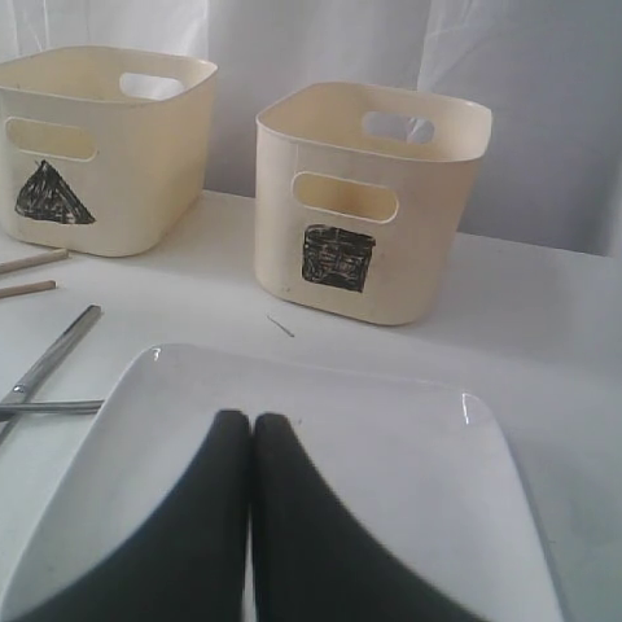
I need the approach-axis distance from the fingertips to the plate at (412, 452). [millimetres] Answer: 220 millimetres
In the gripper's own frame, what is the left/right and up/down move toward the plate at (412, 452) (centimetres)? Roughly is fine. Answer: 10 centimetres to the right / 16 centimetres down
